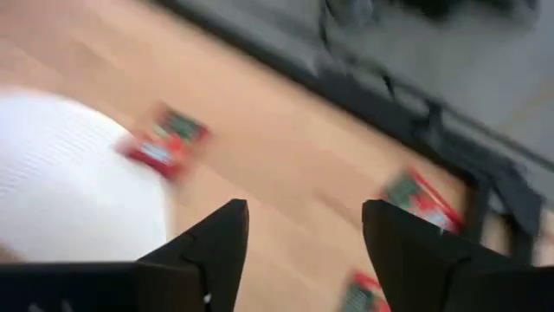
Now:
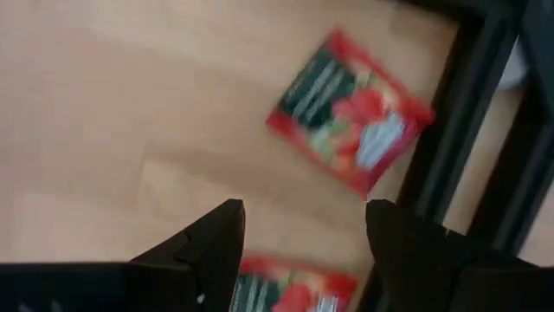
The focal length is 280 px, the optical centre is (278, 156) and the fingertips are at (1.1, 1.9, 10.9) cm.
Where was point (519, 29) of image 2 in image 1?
[495, 188]
